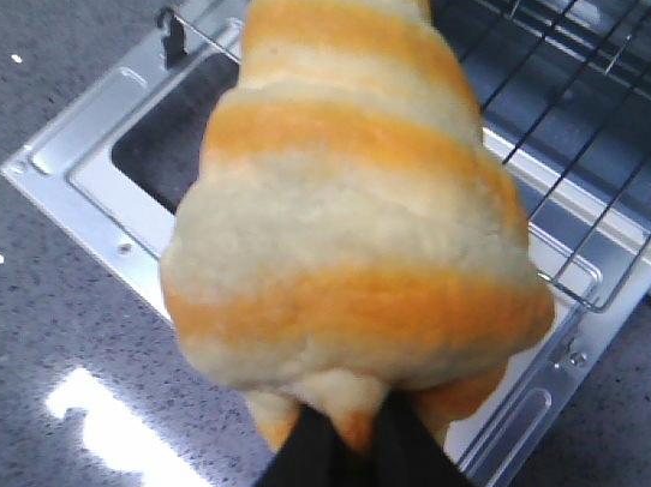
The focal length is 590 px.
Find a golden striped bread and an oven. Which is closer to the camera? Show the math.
Golden striped bread: pixel (346, 264), depth ≈ 9.2 cm
Oven: pixel (608, 94), depth ≈ 33.3 cm
Compare the depths: 9.2 < 33.3
Closer: golden striped bread
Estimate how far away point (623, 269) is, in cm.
28.1
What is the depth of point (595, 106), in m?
0.329
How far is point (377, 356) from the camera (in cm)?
9.4
